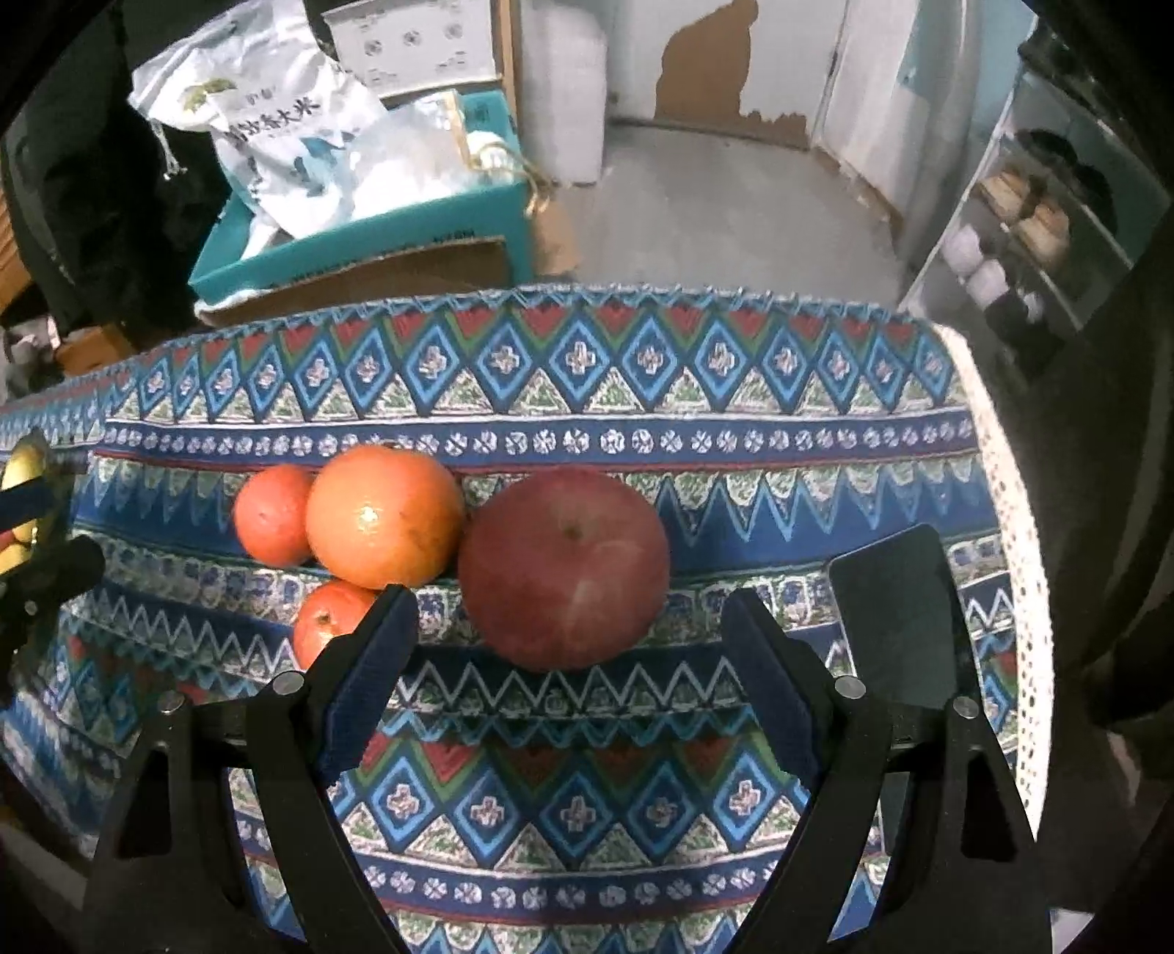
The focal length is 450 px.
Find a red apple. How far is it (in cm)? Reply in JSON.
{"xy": [564, 561], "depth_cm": 13.1}
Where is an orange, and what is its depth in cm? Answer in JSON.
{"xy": [385, 514], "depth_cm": 14.3}
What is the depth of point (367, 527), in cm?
14.2
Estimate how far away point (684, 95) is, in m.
1.018
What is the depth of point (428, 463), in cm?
15.9
